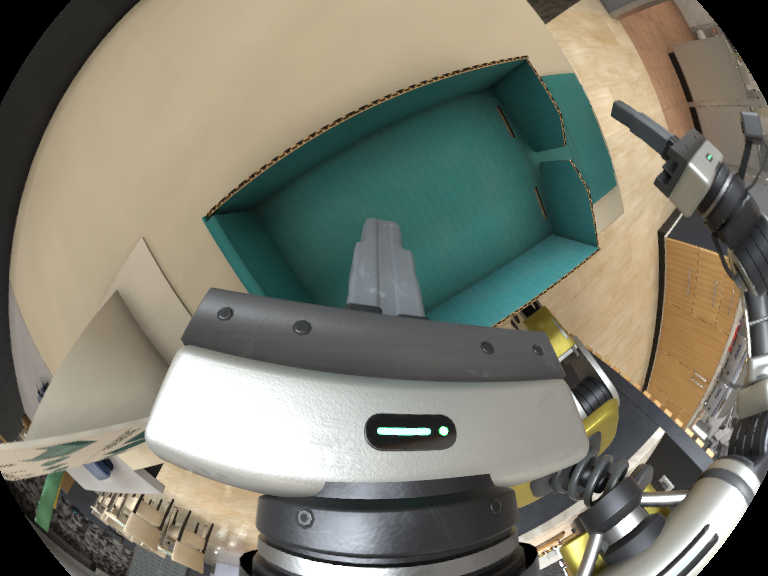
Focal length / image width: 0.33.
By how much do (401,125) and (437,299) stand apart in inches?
5.79

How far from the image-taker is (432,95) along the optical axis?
134 mm

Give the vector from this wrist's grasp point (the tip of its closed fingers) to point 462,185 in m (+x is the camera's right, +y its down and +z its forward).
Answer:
(0.066, -0.051, 0.040)

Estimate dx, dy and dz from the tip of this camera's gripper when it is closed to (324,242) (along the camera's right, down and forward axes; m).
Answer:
(-0.043, -0.004, 0.043)

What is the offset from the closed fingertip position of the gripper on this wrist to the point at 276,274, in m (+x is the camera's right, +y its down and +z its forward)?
(-0.070, 0.023, 0.013)

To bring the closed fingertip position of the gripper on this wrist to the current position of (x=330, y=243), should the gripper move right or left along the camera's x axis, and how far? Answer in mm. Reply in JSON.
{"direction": "left", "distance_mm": 39}

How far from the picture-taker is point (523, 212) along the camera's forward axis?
0.201 metres

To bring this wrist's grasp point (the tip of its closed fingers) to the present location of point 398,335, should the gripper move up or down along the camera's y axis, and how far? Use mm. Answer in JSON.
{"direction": "down", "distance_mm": 44}

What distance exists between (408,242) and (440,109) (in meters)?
0.115

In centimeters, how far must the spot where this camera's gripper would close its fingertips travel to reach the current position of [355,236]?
4.9

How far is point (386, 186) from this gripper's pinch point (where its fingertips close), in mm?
57

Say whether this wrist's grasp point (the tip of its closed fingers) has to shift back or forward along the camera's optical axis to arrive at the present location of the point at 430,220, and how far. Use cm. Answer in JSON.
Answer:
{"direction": "forward", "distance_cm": 4.7}

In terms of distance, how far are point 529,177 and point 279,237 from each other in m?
0.222

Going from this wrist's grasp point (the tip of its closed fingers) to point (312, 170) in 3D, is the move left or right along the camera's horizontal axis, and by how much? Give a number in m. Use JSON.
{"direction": "left", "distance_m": 0.051}

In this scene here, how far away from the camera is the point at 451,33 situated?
0.471 ft

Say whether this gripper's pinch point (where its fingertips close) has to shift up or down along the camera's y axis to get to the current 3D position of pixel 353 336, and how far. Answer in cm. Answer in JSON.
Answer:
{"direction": "down", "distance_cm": 4.3}

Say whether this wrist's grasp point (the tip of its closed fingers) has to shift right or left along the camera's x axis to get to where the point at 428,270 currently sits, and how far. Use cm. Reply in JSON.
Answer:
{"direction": "right", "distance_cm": 3.9}

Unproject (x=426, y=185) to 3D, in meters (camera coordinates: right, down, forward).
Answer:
(0.033, -0.080, 0.187)

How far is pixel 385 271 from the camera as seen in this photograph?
0.106 metres

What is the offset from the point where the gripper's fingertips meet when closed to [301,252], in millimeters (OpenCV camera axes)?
(-62, 4, 44)
